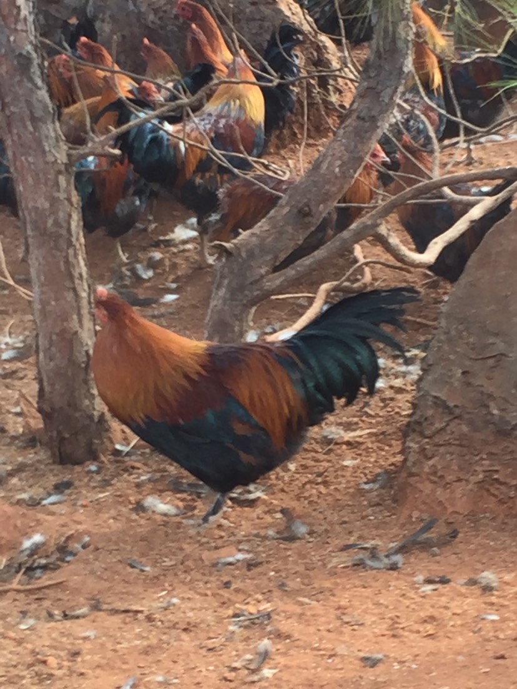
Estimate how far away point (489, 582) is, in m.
2.451
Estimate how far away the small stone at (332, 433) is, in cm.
397.3
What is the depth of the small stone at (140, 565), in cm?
302.1
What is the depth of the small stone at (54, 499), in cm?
362.1
